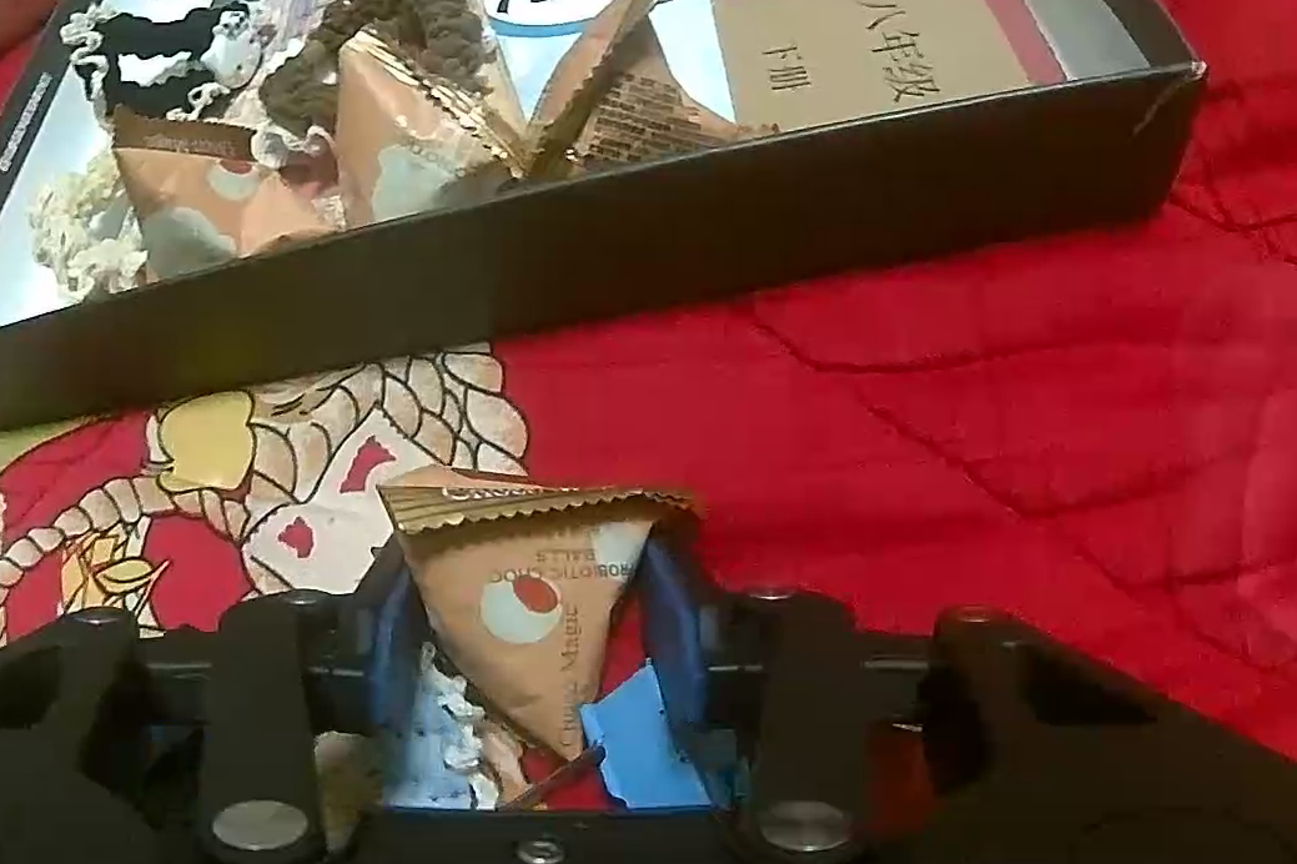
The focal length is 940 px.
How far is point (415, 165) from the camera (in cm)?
19.2
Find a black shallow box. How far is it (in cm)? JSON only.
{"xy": [941, 176], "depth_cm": 16.3}
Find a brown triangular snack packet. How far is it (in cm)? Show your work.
Location: (518, 566)
Opposite edges: (393, 521), (610, 620)
Size in pixels = √((610 − 393)² + (620 − 521)²) = 239 px
Physical size ≈ 3.4 cm
Depth = focal length × physical size ÷ size in pixels = 940 × 3.4 ÷ 239 = 13.4 cm
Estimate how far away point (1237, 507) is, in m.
0.130
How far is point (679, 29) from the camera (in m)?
0.240
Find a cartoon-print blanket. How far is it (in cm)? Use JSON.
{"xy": [1232, 441], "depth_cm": 13.7}
